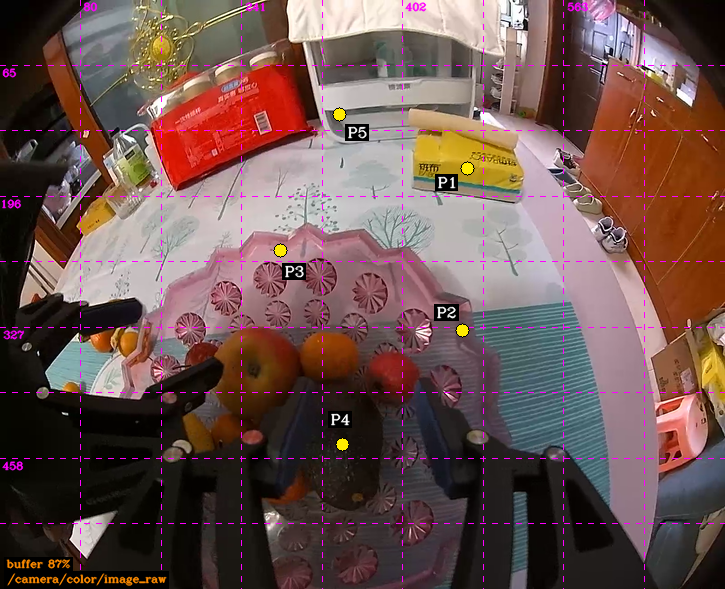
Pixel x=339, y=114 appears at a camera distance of 34.6 centimeters.
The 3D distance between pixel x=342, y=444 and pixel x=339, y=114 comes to 42.9 centimeters.
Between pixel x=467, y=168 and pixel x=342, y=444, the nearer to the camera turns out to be pixel x=342, y=444.
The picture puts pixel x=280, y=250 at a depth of 20.9 centimeters.
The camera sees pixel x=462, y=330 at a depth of 15.3 centimeters.
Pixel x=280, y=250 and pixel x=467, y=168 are 22.4 centimeters apart.
